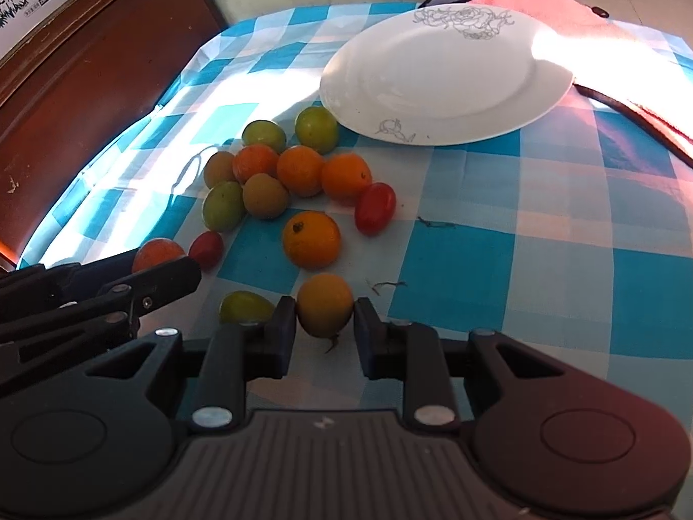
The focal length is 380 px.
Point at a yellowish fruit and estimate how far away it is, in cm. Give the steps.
Location: (325, 305)
Edges: (308, 334), (339, 276)
Apparent size = √((339 - 308)² + (334 - 276)²) = 66 px
Physical size ≈ 2.4 cm
Distance from the camera = focal length × physical size / apparent size = 380 × 2.4 / 66 = 13.8 cm
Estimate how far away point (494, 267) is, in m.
0.173
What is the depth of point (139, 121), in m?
0.404
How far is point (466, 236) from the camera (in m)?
0.187
